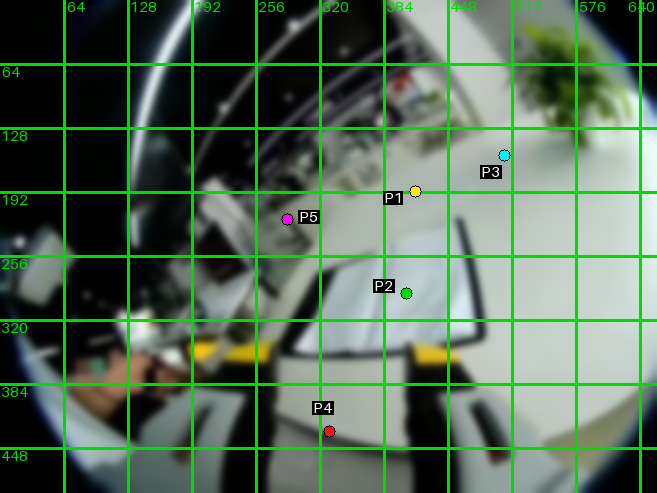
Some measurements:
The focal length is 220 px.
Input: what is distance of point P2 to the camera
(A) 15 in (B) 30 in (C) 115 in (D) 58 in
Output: A
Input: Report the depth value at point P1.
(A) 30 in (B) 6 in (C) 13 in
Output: A
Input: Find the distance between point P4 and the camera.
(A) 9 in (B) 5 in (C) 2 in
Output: A
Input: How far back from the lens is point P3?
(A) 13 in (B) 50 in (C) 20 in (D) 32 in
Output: C
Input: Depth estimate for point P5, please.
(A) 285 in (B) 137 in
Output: B
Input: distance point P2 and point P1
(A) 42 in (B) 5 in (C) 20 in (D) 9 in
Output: C
